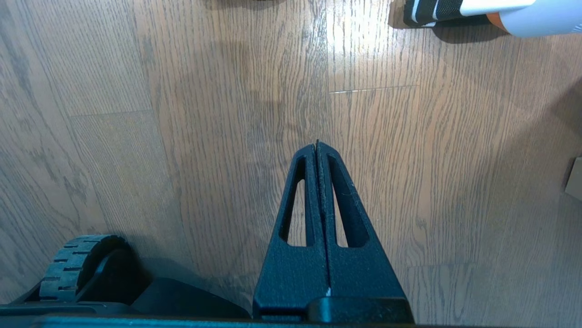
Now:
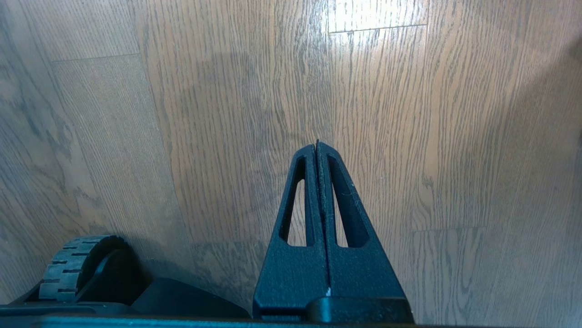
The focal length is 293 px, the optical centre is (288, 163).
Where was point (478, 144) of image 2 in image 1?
[467, 190]
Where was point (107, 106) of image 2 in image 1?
[124, 156]
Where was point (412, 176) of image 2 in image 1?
[407, 218]
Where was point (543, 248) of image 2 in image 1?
[530, 282]
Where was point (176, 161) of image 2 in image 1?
[188, 204]
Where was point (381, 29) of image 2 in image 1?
[377, 90]
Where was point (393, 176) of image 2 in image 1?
[389, 218]
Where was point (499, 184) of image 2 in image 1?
[488, 225]
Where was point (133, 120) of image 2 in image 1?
[149, 169]
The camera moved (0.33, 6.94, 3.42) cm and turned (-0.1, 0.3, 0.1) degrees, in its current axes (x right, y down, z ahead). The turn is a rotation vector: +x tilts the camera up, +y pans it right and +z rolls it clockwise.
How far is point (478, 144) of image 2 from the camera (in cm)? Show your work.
In image 1: (467, 190)
Lens distortion: small
Corrected for the turn = (467, 190) rotated by (0.1, -0.3, -0.1) degrees = (465, 189)
Parallax in y = 189 − 144 = 45 px
Pixels from centre = 189 − 163 = 26 px
Depth = (focal length × move down − pixels from centre × move ahead) ÷ parallax = (293 × 6.94 − 26 × 3.42) ÷ 45 = (2033.42 − 88.92) ÷ 45 = 1944.5 ÷ 45 = 43.2 cm
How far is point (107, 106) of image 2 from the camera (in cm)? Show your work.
In image 1: (124, 156)
Lens distortion: small
Corrected for the turn = (124, 156) rotated by (0.1, -0.3, -0.1) degrees = (122, 156)
Parallax in y = 156 − 106 = 50 px
Pixels from centre = 156 − 163 = -7 px
Depth = (focal length × move down − pixels from centre × move ahead) ÷ parallax = (293 × 6.94 − (-7) × 3.42) ÷ 50 = (2033.42 − (-23.94)) ÷ 50 = 2057.36 ÷ 50 = 41.1 cm
